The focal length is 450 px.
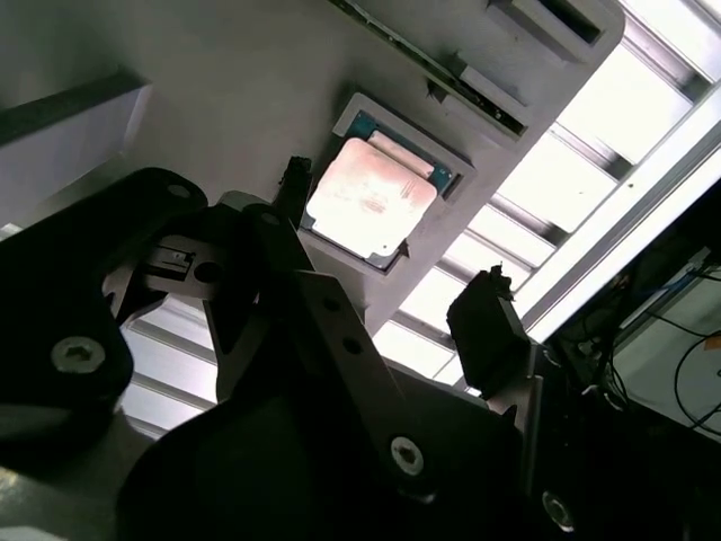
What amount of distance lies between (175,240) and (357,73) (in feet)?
0.354

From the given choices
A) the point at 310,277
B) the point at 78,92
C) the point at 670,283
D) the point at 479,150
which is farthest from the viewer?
the point at 670,283

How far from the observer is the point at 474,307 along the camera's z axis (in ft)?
0.471

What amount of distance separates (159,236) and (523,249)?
6.92 inches

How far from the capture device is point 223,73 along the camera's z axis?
170mm

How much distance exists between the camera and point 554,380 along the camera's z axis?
0.106 meters

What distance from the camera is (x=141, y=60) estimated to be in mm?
168

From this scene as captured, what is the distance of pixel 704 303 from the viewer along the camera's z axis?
3.620 feet

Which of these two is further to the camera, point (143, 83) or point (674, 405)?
point (674, 405)

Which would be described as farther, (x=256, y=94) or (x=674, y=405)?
(x=674, y=405)

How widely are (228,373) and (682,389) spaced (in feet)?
5.080

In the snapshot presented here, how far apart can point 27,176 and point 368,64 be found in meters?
0.118

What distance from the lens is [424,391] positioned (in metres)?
0.088

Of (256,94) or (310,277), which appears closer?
(310,277)

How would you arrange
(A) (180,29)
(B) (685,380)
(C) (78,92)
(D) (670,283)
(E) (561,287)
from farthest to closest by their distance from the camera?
(B) (685,380)
(D) (670,283)
(E) (561,287)
(A) (180,29)
(C) (78,92)

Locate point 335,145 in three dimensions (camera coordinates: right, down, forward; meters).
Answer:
(-0.009, -0.050, 0.182)

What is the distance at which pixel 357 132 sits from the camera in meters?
0.170

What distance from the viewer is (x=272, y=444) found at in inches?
2.55

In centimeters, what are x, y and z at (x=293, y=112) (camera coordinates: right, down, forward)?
(-2.6, -6.2, 17.8)

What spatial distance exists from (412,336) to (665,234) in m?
1.176

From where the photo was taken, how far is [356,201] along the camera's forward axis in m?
0.182

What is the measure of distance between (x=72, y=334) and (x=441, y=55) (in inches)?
6.08

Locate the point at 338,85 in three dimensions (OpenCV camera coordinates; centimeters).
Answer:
(-0.8, -7.1, 17.2)
